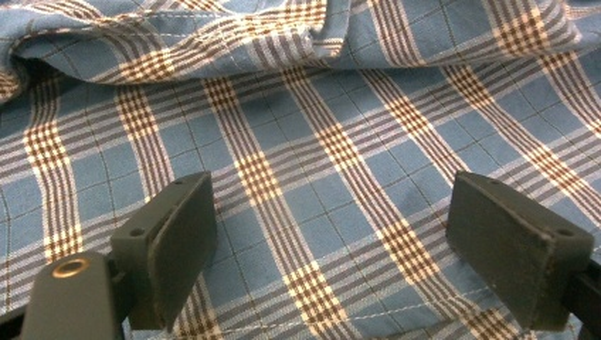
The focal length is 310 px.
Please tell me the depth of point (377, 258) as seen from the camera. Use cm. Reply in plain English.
Looking through the camera, point (377, 258) is about 11.6 cm away.
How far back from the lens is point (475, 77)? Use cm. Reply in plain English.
The depth of point (475, 77) is 15.2 cm.
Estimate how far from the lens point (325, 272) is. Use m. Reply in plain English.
Measured from the camera, point (325, 272) is 0.115 m away.
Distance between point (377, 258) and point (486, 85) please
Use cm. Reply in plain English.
Point (377, 258) and point (486, 85) sit about 10.5 cm from each other.
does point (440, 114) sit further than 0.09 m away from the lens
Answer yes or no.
yes
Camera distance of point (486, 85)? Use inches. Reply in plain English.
The estimated depth of point (486, 85) from the camera is 6.0 in.
